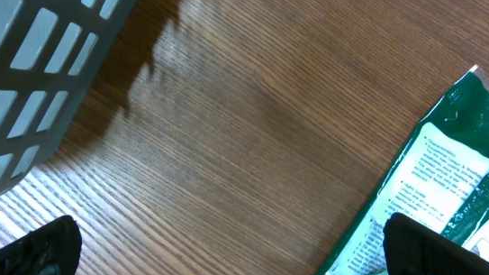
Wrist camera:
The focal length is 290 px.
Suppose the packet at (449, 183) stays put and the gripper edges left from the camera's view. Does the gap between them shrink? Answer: no
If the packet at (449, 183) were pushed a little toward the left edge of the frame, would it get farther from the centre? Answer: no
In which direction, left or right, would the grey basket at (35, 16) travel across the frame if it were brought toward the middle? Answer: right
